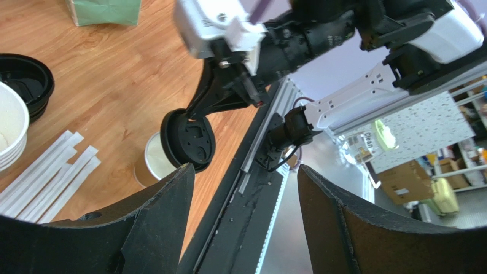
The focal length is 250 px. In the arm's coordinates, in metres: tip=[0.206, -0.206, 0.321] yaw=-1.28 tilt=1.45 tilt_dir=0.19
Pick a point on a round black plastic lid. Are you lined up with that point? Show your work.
Round black plastic lid: at (187, 134)
Going straight down, the gripper lands at: (114, 236)
Offset right in the image ~ 0.018 m
Offset up in the image ~ 0.103 m
Image right, in the arm's axes = (cos(yaw), sin(yaw)) = (cos(-1.28), sin(-1.28)) = (0.287, -0.958)
Image up, in the arm's axes = (-sin(yaw), cos(yaw)) = (0.958, 0.287)
Move = offset right * image right + offset up * image up = 0.018 * (0.287, -0.958) + 0.103 * (0.958, 0.287) = (0.104, 0.012) m
Target = tip + move = (0.206, -0.206) + (0.104, 0.012) = (0.310, -0.194) m
Distance to move = sqrt(0.104**2 + 0.012**2) = 0.105 m
Lined up (within 0.02 m)? 0.105 >= 0.02, so no
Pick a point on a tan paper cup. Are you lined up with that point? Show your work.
Tan paper cup: at (153, 168)
Going straight down, the gripper lands at: (114, 236)
Offset right in the image ~ 0.009 m
Offset up in the image ~ 0.082 m
Image right, in the arm's axes = (cos(yaw), sin(yaw)) = (cos(-1.28), sin(-1.28)) = (0.287, -0.958)
Image up, in the arm's axes = (-sin(yaw), cos(yaw)) = (0.958, 0.287)
Move = offset right * image right + offset up * image up = 0.009 * (0.287, -0.958) + 0.082 * (0.958, 0.287) = (0.081, 0.015) m
Target = tip + move = (0.206, -0.206) + (0.081, 0.015) = (0.287, -0.191) m
Distance to move = sqrt(0.081**2 + 0.015**2) = 0.082 m
Lined up (within 0.02 m)? 0.082 >= 0.02, so no
